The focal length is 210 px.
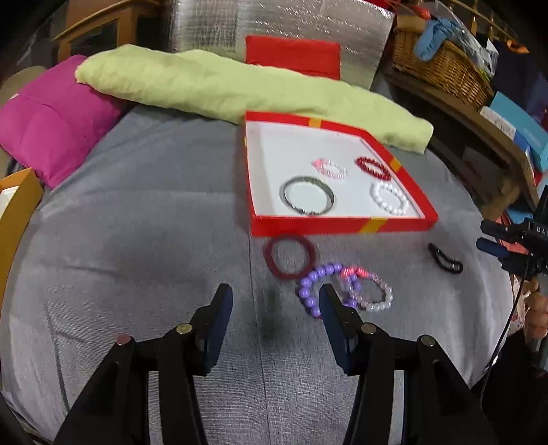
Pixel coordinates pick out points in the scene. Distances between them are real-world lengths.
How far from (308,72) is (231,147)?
26.53 inches

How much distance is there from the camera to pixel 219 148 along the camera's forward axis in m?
0.30

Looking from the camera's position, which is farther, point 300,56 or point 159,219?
point 300,56

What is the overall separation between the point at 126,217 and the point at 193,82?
26.5cm

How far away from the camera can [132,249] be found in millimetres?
171

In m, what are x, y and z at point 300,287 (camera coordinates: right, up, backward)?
(0.023, -0.045, -0.176)

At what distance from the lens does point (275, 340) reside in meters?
0.15

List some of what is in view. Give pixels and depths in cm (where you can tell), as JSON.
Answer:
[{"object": "long green pillow", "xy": [239, 89], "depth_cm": 31.5}, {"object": "purple bead bracelet", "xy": [313, 288]}, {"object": "magenta cushion", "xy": [51, 116]}, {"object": "red bead bracelet", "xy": [372, 167]}, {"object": "wicker basket", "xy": [441, 69]}, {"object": "white bead bracelet", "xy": [389, 198]}]

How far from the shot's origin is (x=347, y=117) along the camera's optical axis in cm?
40.0

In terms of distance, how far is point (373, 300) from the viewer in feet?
0.58

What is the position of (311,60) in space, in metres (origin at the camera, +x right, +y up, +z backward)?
(0.158, 0.728, -0.642)

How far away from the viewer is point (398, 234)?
239 mm

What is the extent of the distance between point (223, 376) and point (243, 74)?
46.7 centimetres

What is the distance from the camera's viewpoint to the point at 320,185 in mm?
261

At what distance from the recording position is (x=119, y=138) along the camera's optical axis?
28.5 centimetres

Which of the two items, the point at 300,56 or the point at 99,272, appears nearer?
the point at 99,272

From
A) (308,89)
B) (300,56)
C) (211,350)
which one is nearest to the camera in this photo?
(211,350)

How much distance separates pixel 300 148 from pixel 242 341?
11.55 inches
